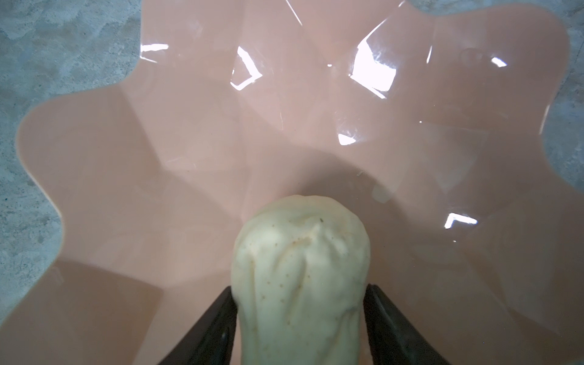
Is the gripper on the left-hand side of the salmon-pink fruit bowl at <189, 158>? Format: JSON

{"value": false}

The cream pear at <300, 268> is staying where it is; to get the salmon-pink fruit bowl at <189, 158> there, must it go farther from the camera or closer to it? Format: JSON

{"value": "closer"}

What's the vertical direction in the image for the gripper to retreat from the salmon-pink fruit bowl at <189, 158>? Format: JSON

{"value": "down"}

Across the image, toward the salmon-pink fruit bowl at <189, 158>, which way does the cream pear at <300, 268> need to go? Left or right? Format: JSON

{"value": "left"}

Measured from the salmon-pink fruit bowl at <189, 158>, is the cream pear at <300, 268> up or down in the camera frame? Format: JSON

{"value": "down"}

